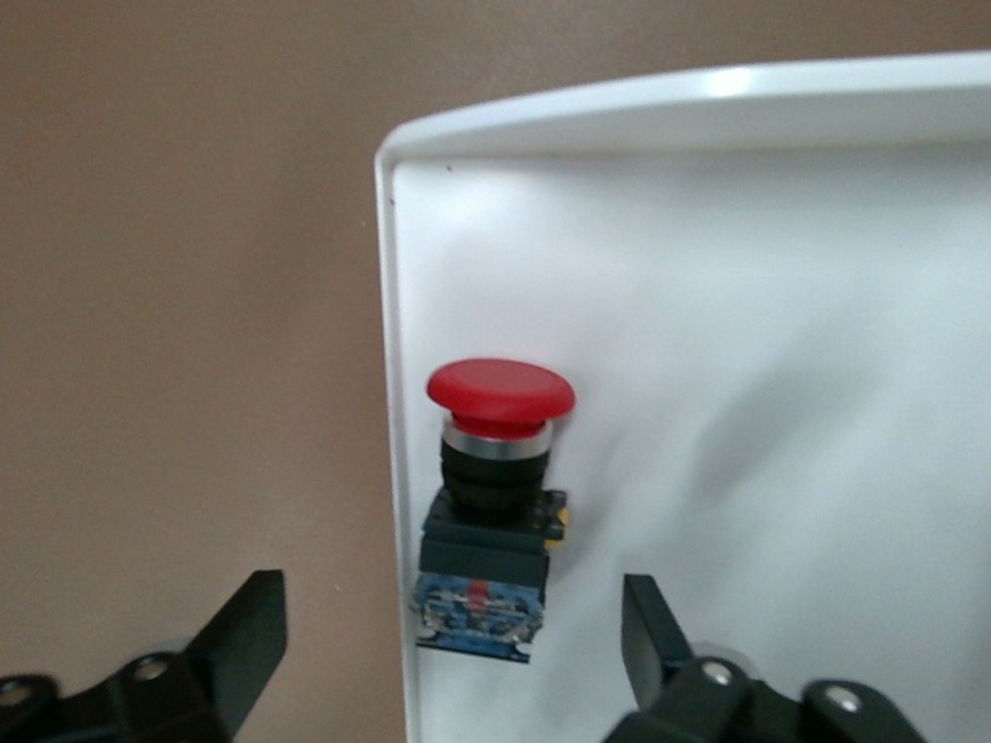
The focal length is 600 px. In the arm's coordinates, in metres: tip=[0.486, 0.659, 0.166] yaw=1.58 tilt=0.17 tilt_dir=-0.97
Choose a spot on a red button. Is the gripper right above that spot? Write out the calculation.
Red button: at (497, 398)
Spot straight below the gripper: (488, 511)
Error right in the picture ~ 0.003 m
Error up in the picture ~ 0.042 m
Picture right, in the arm's axes = (cos(yaw), sin(yaw)) = (cos(1.58), sin(1.58)) = (-0.009, 1.000)
Picture up, in the arm's axes = (-sin(yaw), cos(yaw)) = (-1.000, -0.009)
Move = error right * picture right + error up * picture up = 0.003 * (-0.009, 1.000) + 0.042 * (-1.000, -0.009) = (-0.042, 0.003) m
Goal = tip + move = (0.486, 0.659) + (-0.042, 0.003) = (0.444, 0.662) m
Distance to move = sqrt((-0.042)**2 + 0.003**2) = 0.042 m
Lined up (within 0.02 m)? 0.042 >= 0.02, so no
